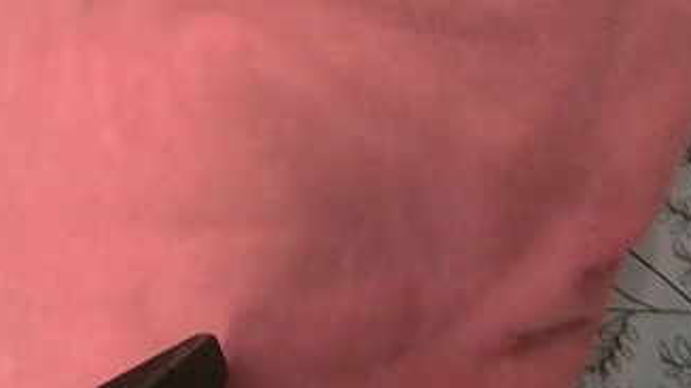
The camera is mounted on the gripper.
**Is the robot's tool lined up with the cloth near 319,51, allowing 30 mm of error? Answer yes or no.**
no

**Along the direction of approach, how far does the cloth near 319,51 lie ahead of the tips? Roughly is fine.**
About 3 cm.

